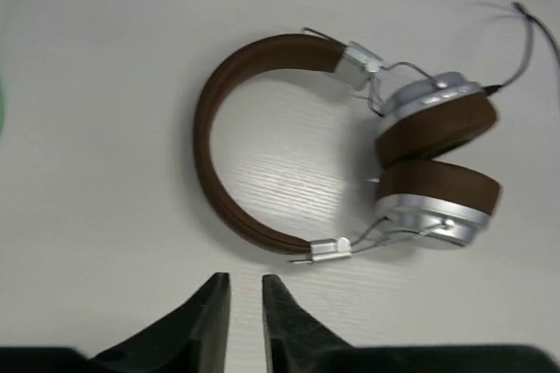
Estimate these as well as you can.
**Question:** Would a robot be mistaken if it reported that the headphones appears right of the brown leather headband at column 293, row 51 in the camera image?
**Answer:** No.

**Question:** From the camera's view, to catch the brown leather headband before it topples sideways into the headphones, put the support on its right or left side?
**Answer:** Right.

**Question:** Going from the top of the image toward the bottom, which do you get to later: the headphones or the brown leather headband?
**Answer:** The headphones.

**Question:** Shifting the gripper to the camera's left: is that moving closer to the silver bracket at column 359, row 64?
**Answer:** No.

**Question:** Gripper's trailing side when heading for the silver bracket, camera view: right or left?
**Answer:** Left.

